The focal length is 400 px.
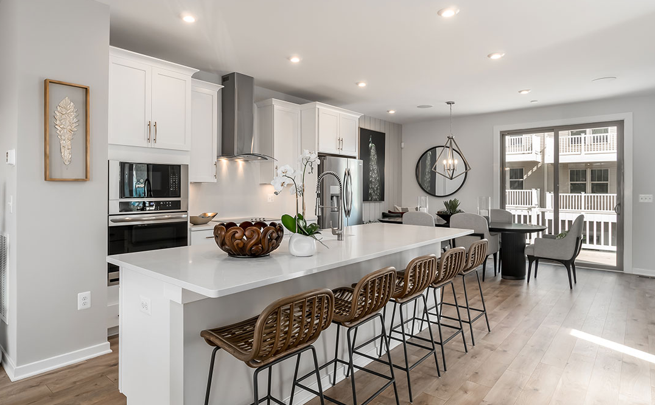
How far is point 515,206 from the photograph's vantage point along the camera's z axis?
707 centimetres

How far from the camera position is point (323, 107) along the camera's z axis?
5.43 meters

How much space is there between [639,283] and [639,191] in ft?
4.55

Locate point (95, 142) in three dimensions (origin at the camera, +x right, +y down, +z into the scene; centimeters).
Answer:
(-170, -44, 285)

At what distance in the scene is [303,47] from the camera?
3829mm

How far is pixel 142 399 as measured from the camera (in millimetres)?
1948

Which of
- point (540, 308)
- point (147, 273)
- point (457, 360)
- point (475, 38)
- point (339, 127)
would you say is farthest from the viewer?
point (339, 127)

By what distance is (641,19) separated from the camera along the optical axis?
3.31m

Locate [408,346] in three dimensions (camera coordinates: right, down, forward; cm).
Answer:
(62, 113, 317)

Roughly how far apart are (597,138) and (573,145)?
1.04 ft

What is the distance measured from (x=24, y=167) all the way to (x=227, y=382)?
1.94 meters

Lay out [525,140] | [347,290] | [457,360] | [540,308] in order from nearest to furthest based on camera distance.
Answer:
[347,290] < [457,360] < [540,308] < [525,140]

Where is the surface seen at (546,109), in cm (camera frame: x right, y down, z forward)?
(347, -148, 670)

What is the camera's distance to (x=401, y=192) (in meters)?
8.19

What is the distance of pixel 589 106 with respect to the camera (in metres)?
6.34

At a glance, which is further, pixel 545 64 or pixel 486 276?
pixel 486 276

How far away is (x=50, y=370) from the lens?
2583 millimetres

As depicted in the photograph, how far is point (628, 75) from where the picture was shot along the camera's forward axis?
4.87 m

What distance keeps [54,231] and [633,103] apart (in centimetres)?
727

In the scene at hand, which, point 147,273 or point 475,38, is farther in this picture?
point 475,38

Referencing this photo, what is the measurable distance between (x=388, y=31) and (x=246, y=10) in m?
1.21

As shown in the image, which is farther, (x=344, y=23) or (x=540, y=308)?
(x=540, y=308)

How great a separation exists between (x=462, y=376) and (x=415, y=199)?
5488mm
